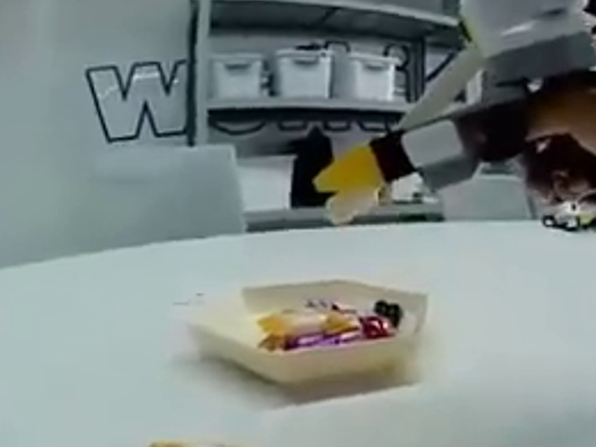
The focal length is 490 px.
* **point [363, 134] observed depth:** 3.02 m
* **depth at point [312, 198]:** 2.75 m
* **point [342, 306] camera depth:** 0.50 m
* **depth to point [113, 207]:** 1.29 m
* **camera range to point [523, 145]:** 0.24 m
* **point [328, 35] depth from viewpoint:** 2.90 m
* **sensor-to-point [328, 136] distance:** 2.94 m
